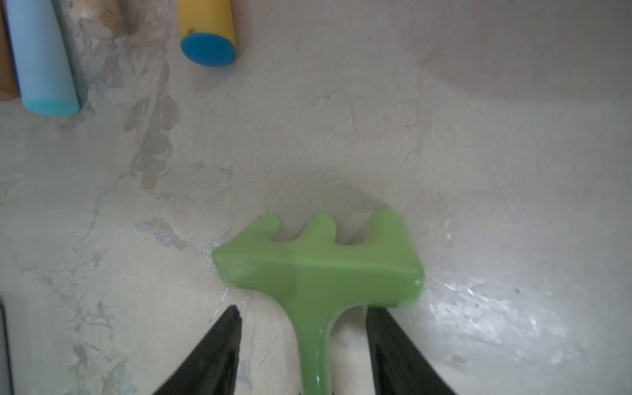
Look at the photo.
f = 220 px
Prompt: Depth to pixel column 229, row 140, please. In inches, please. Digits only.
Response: 4.6

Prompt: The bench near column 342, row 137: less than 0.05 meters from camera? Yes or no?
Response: no

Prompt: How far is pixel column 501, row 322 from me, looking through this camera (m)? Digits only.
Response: 0.088

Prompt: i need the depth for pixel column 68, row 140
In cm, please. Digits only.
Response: 15.9

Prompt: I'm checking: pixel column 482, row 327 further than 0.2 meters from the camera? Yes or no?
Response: no

